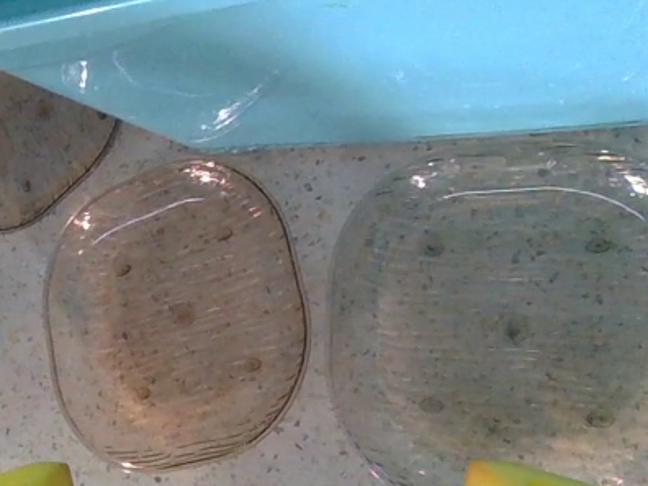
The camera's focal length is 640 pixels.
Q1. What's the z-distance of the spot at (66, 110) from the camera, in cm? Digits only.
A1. 36.4

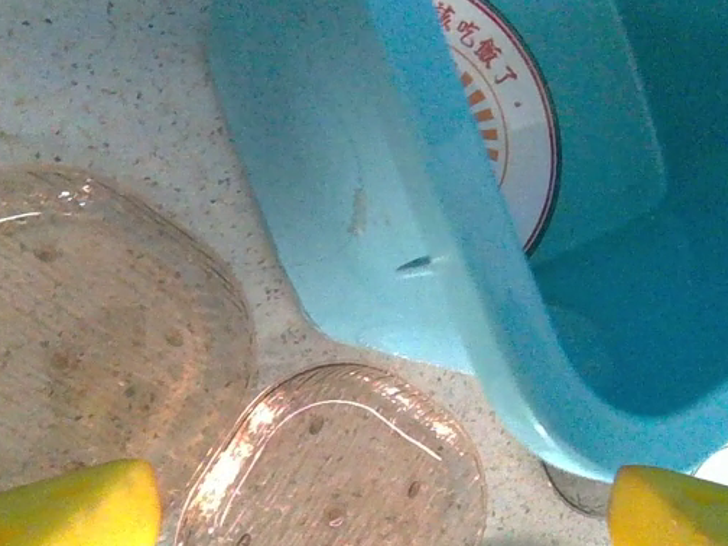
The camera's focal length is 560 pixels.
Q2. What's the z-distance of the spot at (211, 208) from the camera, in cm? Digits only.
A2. 26.4

